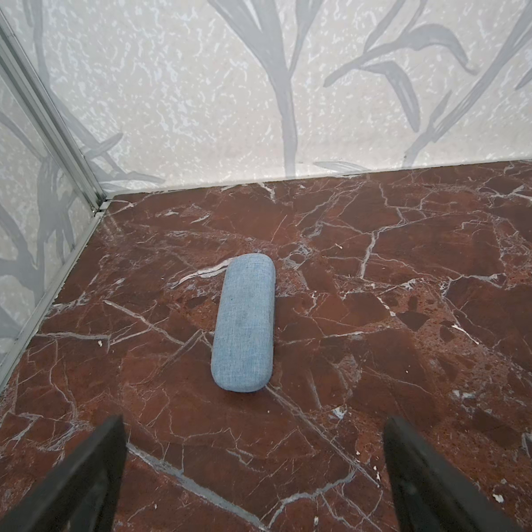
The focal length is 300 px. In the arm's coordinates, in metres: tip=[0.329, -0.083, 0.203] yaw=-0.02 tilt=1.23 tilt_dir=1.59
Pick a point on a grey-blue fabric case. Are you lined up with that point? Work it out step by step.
Grey-blue fabric case: pixel (242, 348)
Spot straight below the gripper: (282, 518)
Gap right in the picture: about -0.029 m
Gap up in the picture: about 0.118 m
Picture right, in the arm's axes = (cos(yaw), sin(yaw)) = (cos(-0.02), sin(-0.02)) = (1.000, -0.020)
Picture up, in the arm's axes = (-sin(yaw), cos(yaw)) = (0.020, 1.000)
Move = gap right * picture right + gap up * picture up = -0.029 * (1.000, -0.020) + 0.118 * (0.020, 1.000) = (-0.027, 0.119) m
Goal = tip + move = (0.329, -0.083) + (-0.027, 0.119) = (0.302, 0.036) m
Distance to move = sqrt((-0.027)^2 + 0.119^2) = 0.122 m
Lined up (within 0.02 m)? 0.122 >= 0.02, so no
